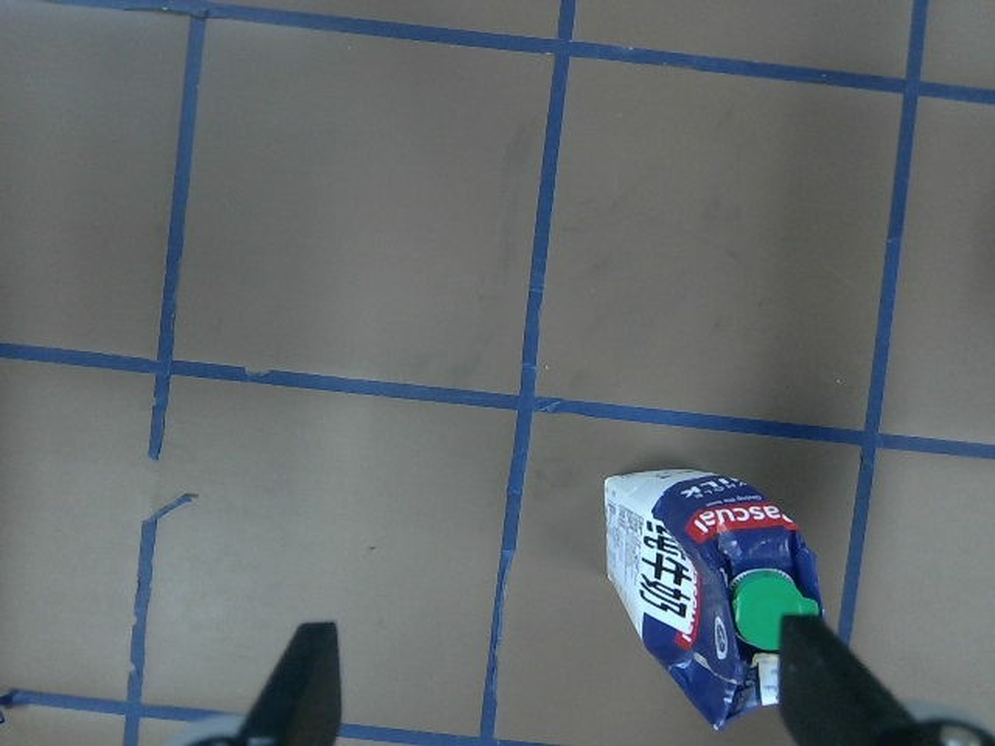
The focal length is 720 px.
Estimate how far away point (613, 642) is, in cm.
50.3
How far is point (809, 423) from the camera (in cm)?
49.8
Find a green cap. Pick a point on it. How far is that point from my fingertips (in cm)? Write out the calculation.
Where the fingertips would meet: at (553, 633), depth ≈ 16.0 cm
Green cap: at (765, 594), depth ≈ 30.9 cm
Ahead = object depth − fingertip depth = 30.9 − 16.0 = 14.9 cm
Right of the fingertips ≈ 10.1 cm
Down from the fingertips ≈ 3.7 cm
Distance = √(ahead² + right² + down²) = √(14.9² + 10.1² + 3.7²) = 18.4 cm
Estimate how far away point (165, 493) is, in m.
0.496
